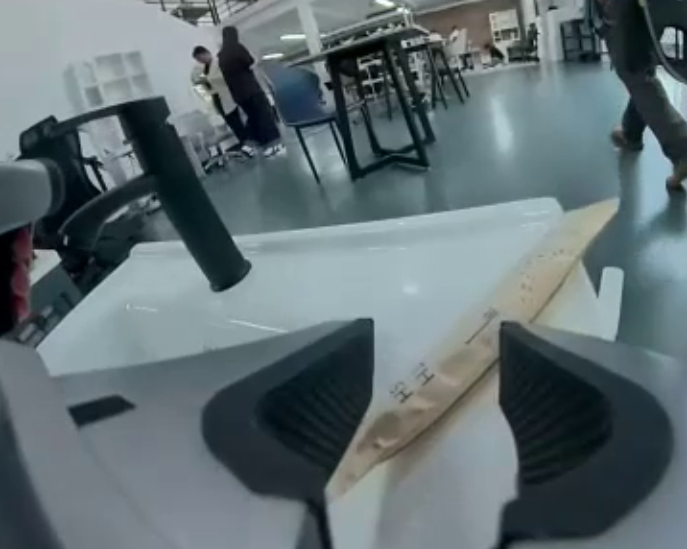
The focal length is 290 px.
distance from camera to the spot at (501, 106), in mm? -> 1955 mm
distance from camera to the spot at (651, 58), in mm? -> 444 mm
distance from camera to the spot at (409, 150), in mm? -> 1648 mm
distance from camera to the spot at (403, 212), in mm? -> 1218 mm
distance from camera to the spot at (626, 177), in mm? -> 745 mm
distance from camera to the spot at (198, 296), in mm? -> 296 mm
